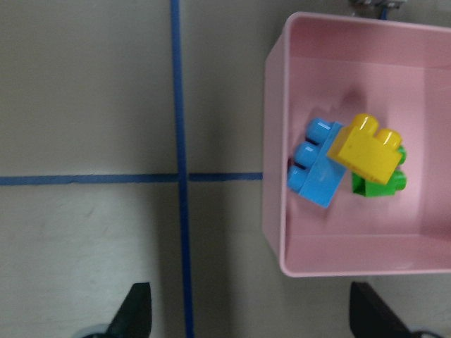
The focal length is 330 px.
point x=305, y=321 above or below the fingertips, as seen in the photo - below
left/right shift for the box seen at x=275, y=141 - 3 cm right
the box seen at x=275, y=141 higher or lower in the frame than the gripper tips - higher
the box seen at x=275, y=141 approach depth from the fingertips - 18 cm
